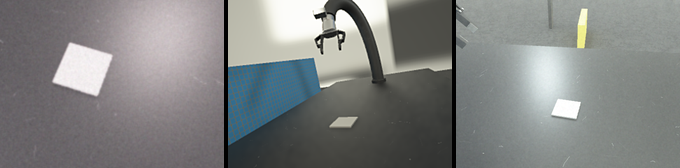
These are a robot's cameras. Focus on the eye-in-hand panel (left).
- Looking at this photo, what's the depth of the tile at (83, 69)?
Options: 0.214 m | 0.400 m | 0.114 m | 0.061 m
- 0.400 m
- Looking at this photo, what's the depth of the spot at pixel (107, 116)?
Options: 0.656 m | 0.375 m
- 0.375 m
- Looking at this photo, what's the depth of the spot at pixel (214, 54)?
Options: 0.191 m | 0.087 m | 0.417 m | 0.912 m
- 0.417 m
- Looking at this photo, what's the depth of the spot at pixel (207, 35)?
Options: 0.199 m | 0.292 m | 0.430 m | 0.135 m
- 0.430 m
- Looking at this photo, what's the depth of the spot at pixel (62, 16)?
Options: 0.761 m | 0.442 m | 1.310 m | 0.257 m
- 0.442 m
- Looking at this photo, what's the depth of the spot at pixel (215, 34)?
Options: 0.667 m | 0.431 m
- 0.431 m
